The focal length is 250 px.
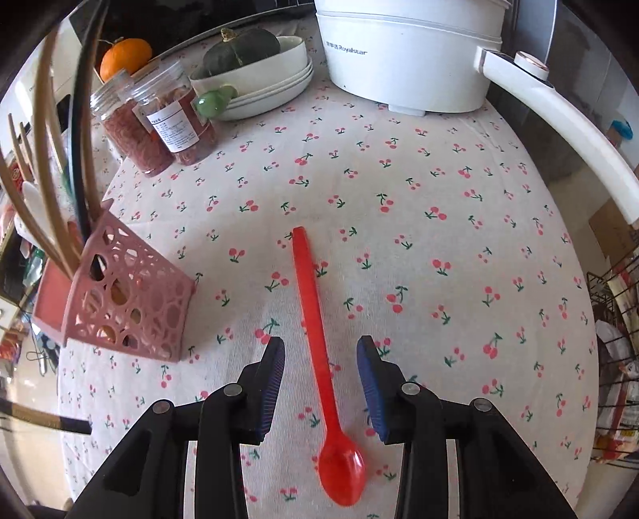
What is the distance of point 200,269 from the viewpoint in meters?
0.18

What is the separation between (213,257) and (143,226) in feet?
0.37

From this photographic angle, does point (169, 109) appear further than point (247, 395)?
Yes

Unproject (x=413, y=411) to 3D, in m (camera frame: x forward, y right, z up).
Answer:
(0.068, 0.030, -0.043)

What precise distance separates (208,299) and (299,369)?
3.30 inches

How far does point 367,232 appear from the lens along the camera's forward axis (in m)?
0.17

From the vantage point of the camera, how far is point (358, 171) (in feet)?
0.63

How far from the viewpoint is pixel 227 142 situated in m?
0.23

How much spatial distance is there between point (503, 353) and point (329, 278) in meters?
0.13

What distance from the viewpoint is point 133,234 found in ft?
0.36

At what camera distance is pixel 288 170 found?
201mm

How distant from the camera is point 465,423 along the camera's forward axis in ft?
0.20

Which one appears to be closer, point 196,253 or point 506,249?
point 506,249

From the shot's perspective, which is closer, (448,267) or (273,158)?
(448,267)

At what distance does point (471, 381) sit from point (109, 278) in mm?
214

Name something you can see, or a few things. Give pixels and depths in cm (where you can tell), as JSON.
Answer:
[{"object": "red plastic spoon", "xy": [316, 319], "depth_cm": 14.7}, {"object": "holder", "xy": [132, 304], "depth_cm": 11.0}, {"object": "white electric pot", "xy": [407, 52]}, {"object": "cherry-print tablecloth", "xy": [439, 200], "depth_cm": 17.3}]

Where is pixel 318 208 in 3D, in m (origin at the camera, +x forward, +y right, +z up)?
(0.182, -0.002, 0.055)

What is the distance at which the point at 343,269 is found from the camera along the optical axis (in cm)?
16.2
